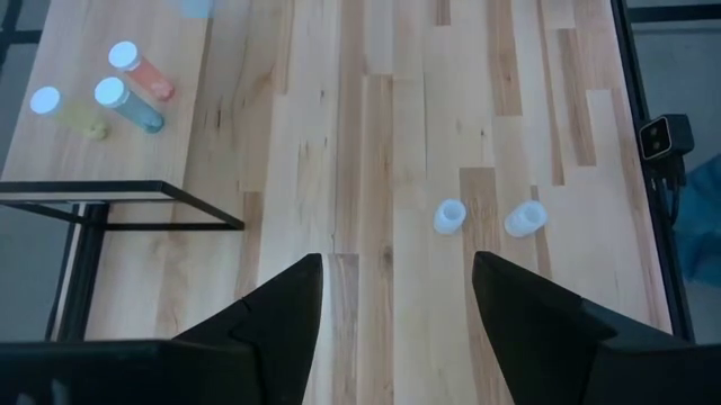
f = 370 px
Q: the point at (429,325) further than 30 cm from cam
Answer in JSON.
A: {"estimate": true}
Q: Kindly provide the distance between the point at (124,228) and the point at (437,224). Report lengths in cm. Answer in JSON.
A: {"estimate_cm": 42.9}
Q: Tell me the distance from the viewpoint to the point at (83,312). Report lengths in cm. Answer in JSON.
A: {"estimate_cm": 47.6}
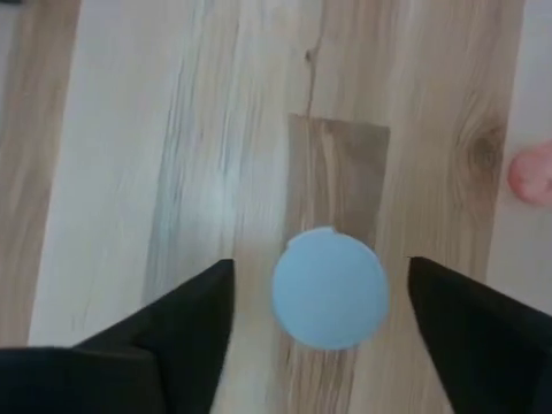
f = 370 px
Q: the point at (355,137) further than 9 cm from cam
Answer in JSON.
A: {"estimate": true}
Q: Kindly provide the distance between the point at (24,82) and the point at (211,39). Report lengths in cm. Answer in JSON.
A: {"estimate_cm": 8.1}
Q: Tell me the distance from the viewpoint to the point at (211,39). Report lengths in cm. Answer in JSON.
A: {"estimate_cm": 15.2}
